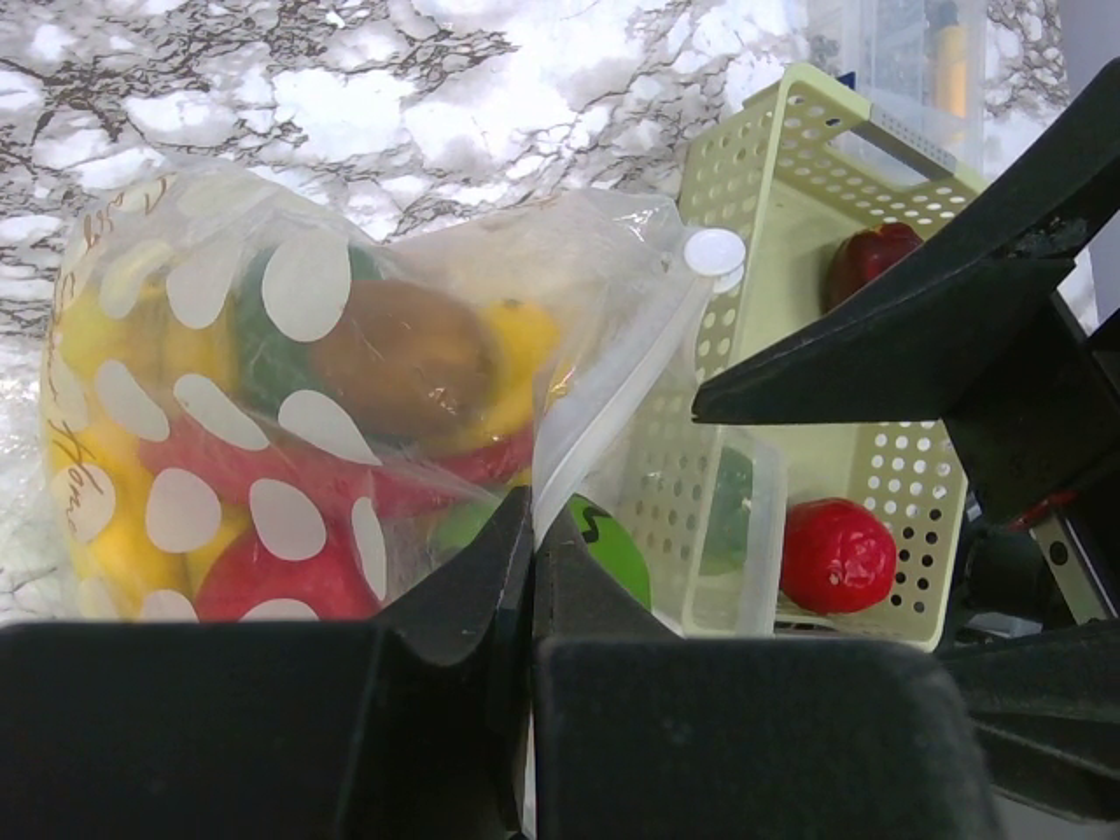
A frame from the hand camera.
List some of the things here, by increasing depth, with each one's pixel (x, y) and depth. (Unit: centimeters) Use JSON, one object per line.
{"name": "green plastic basket", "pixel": [772, 174], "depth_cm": 33.2}
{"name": "red toy fruit", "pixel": [837, 557], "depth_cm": 39.8}
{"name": "clear plastic container", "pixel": [923, 62], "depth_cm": 49.2}

